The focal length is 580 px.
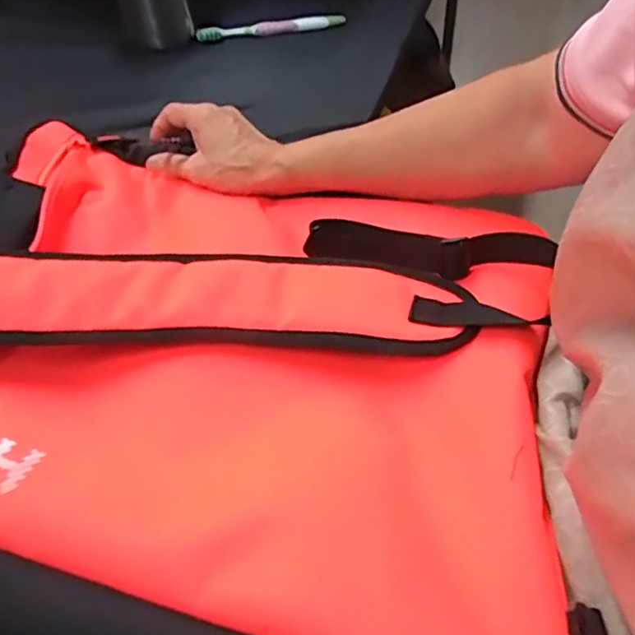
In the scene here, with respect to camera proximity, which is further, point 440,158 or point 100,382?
point 440,158

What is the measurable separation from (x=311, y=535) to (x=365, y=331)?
138 mm

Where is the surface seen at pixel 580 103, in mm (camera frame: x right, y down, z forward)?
(164, -133, 358)

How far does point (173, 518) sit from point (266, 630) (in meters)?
0.077

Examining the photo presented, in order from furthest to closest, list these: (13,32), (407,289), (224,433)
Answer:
(13,32) → (407,289) → (224,433)

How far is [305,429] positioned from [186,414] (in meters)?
0.078

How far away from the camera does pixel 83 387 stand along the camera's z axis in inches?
15.02

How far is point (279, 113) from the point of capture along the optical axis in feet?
2.199

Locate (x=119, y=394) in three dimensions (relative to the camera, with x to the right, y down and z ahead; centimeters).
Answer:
(-12.9, 5.0, 37.6)

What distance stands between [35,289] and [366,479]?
247 mm

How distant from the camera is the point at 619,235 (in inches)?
8.32

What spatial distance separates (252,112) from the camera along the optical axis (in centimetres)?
65.7

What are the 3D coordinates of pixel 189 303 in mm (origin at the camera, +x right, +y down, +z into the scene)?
(-88, -10, 398)

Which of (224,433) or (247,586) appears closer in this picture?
(247,586)

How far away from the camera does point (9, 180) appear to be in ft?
1.581

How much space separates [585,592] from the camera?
29.4 centimetres

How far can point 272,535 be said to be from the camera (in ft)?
0.991

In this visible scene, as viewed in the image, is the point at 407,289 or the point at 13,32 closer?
the point at 407,289

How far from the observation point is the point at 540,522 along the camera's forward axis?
1.010 feet

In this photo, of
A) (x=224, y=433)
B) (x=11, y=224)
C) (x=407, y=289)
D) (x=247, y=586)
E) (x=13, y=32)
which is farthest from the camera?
(x=13, y=32)

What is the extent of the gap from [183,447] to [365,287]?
0.163m

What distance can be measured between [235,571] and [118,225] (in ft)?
1.005

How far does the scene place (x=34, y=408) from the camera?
14.20 inches
